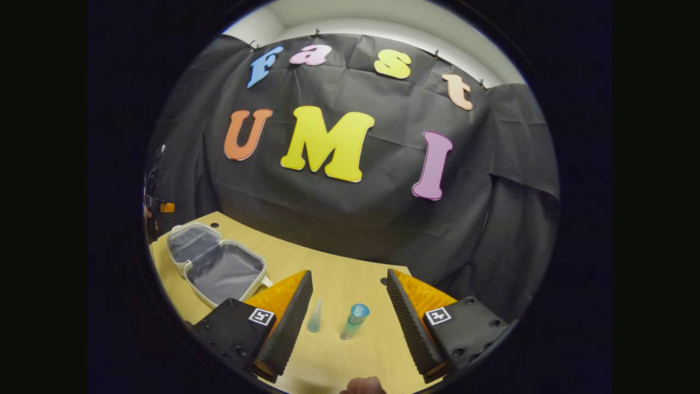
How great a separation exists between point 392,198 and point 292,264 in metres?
0.489

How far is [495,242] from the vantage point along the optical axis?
0.690 metres

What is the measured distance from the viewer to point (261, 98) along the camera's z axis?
2.285 feet

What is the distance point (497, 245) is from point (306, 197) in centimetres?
100.1

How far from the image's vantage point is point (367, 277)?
2.176ft

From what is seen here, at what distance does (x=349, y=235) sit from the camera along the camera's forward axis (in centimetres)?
77.1

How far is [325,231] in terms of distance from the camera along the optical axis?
0.779 meters

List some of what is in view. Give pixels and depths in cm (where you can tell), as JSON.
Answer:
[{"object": "wooden table", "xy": [338, 278], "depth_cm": 62.0}, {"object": "blue cap", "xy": [360, 310]}, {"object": "slim clear tube", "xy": [315, 316]}]

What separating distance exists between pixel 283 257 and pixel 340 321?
0.376 metres

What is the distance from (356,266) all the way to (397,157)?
53.3cm

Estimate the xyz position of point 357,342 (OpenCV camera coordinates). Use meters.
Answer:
(0.031, 0.367, 0.336)

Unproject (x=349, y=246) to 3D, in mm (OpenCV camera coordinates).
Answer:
(18, 167, 791)

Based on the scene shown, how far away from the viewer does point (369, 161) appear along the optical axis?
673mm

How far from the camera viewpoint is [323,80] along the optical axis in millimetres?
624

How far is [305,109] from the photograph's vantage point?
26.27 inches
